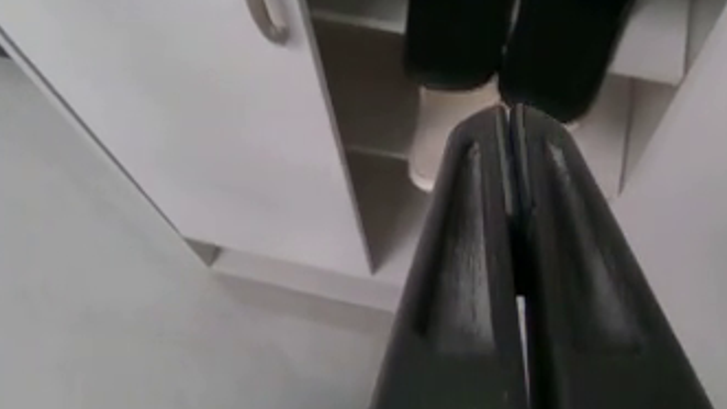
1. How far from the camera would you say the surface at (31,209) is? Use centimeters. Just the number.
114.7
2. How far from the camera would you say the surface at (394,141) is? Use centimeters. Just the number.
71.8
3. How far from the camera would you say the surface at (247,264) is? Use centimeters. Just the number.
104.2
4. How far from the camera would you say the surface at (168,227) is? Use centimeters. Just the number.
109.3
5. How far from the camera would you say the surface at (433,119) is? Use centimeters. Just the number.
71.8
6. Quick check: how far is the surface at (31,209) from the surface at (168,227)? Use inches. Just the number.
8.7
